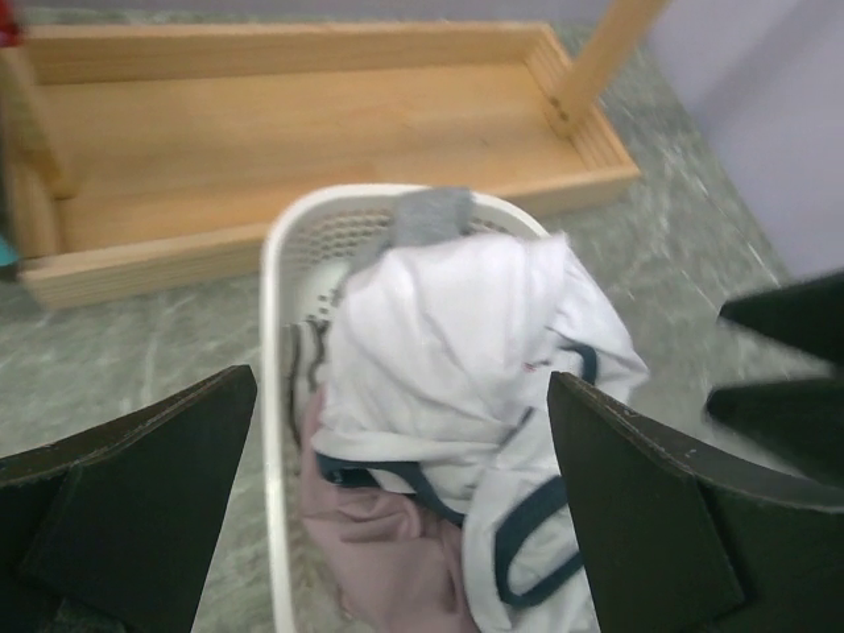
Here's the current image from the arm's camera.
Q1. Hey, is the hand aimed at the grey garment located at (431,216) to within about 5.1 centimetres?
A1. No.

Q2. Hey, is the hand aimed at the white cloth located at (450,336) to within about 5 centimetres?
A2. No.

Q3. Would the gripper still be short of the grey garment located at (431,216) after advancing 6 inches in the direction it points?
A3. Yes.

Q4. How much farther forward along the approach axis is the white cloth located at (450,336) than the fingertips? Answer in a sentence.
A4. Projected onto the approach axis, the distance from the fingertips to the white cloth located at (450,336) comes to 9.1 centimetres.

